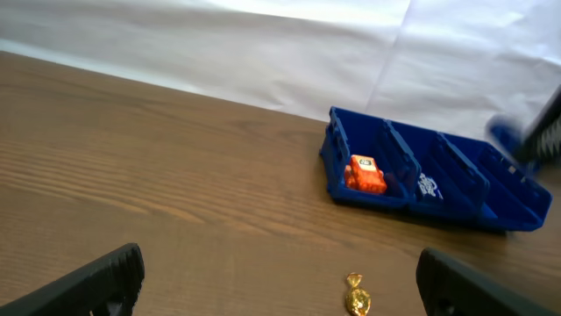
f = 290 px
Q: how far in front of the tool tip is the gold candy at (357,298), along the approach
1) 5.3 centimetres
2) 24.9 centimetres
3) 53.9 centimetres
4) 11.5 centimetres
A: 4) 11.5 centimetres
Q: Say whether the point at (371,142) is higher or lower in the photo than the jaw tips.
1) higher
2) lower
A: 1) higher
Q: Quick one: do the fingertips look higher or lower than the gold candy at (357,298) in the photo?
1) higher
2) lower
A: 1) higher
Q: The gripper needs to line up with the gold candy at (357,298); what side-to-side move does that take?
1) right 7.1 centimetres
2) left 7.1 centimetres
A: 1) right 7.1 centimetres
